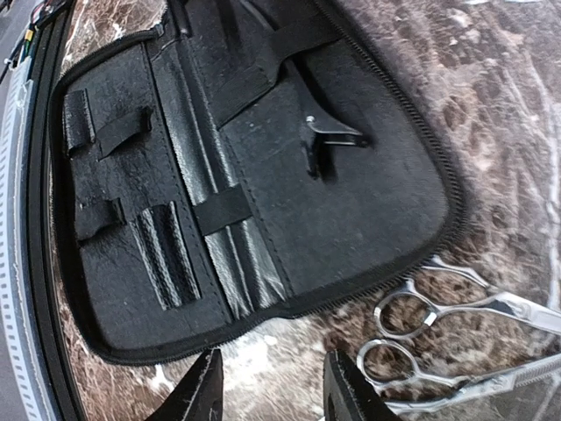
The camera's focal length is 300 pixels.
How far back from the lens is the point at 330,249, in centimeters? 12.5
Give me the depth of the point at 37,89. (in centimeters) 24.2
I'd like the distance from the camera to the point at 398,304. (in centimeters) 12.8
